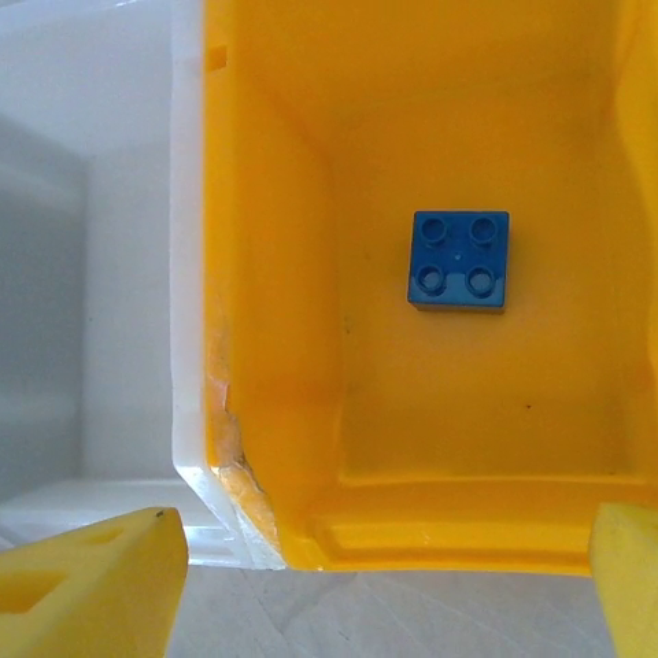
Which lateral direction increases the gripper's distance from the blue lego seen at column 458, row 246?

Left

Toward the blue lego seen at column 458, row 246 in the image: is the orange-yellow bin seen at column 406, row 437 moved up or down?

Up

